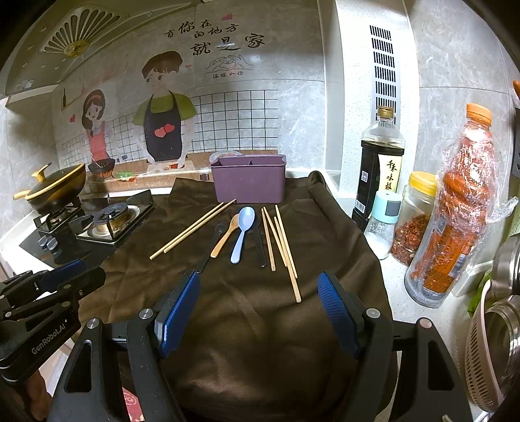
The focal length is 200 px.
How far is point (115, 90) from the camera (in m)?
0.508
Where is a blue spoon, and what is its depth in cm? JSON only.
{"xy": [246, 216], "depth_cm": 42.8}
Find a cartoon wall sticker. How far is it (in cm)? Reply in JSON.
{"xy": [161, 115], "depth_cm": 56.4}
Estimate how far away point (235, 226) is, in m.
0.418
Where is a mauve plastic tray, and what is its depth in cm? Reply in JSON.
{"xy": [248, 179], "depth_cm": 48.7}
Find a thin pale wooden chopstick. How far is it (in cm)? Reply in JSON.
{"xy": [230, 203], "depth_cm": 50.6}
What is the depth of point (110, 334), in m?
0.059
